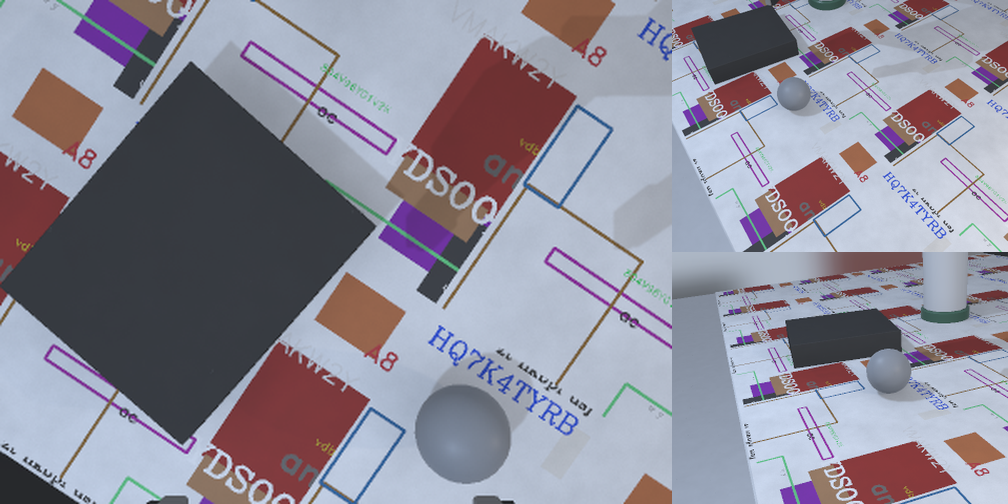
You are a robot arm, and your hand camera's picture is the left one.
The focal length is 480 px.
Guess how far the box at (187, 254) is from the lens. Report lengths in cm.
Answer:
27.4
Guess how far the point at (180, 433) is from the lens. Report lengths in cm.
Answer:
27.4
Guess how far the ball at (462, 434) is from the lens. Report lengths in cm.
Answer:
24.9
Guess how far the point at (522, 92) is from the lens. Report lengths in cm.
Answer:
29.9
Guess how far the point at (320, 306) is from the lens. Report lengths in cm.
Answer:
30.6
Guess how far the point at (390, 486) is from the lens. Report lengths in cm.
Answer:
30.3
